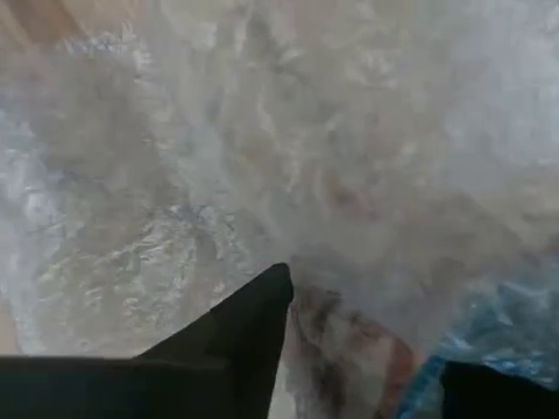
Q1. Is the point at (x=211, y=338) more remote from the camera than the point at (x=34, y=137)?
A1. No.

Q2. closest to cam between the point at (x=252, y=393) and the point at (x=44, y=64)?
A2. point at (x=252, y=393)

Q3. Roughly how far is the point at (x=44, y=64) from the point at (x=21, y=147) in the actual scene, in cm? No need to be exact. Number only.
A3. 3

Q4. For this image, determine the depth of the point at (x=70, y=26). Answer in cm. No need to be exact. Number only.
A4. 13

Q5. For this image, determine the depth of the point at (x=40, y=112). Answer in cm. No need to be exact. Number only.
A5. 14

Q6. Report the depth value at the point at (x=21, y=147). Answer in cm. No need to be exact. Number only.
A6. 14

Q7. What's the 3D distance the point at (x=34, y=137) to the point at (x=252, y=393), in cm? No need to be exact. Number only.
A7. 12

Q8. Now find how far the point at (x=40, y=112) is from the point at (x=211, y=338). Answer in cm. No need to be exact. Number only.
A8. 12

